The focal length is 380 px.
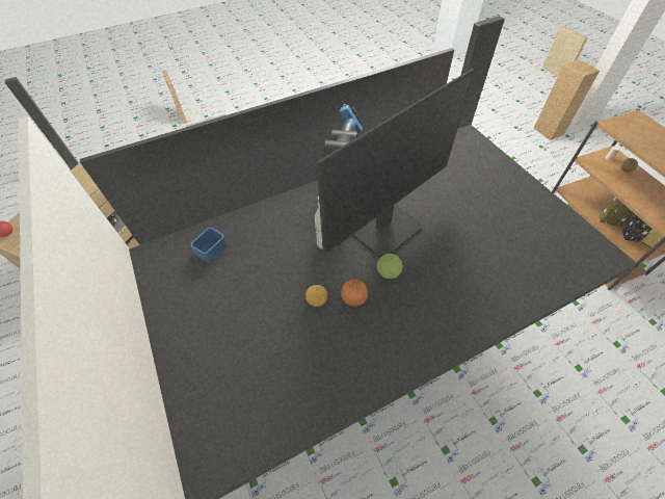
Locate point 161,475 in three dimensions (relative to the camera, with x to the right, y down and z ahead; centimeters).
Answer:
(-37.1, 49.1, 82.5)

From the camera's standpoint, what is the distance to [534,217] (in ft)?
4.554

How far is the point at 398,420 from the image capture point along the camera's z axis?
1791mm

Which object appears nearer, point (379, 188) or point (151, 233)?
point (379, 188)

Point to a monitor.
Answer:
(388, 172)

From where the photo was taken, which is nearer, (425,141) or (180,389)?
(180,389)

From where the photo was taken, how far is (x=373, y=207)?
1.184 m

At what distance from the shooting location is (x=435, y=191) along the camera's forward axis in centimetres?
147.7

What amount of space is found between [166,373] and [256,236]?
53.0 cm

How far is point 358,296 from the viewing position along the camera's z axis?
3.739 feet

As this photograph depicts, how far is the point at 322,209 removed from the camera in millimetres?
995

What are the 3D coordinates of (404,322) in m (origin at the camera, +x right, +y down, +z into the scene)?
(0.220, 0.223, 1.155)

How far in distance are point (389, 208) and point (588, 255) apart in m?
0.696

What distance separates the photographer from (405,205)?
56.66 inches

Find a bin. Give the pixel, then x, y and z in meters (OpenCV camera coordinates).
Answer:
[207, 242], at (-0.446, -0.024, 1.352)

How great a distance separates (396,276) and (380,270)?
0.173 feet

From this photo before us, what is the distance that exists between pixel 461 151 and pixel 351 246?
69.3 centimetres

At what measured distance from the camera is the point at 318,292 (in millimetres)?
1155

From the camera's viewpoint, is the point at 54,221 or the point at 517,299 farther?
the point at 517,299
